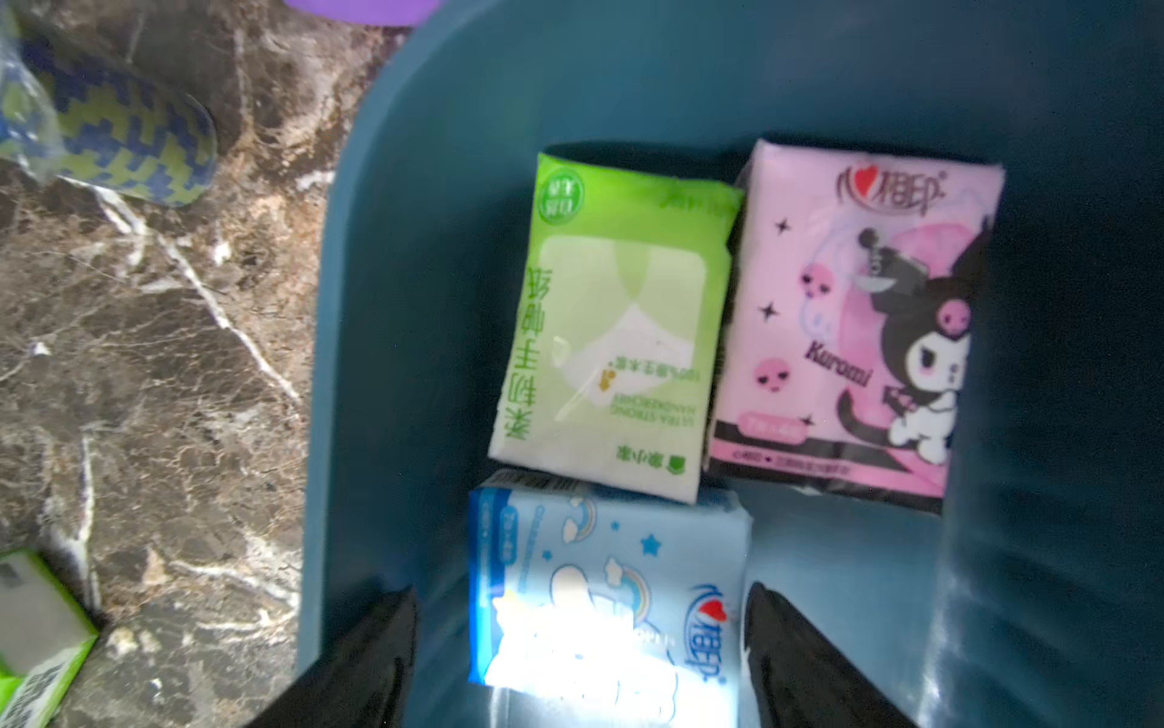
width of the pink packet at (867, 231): 2 in
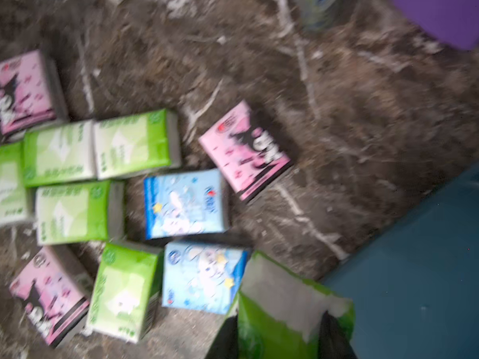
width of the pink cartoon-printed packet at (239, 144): 3 in
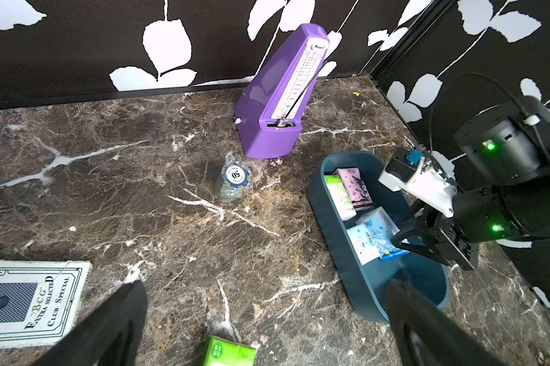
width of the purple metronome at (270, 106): 4 in
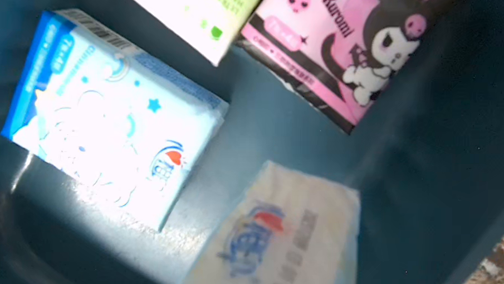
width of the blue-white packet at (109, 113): 3 in
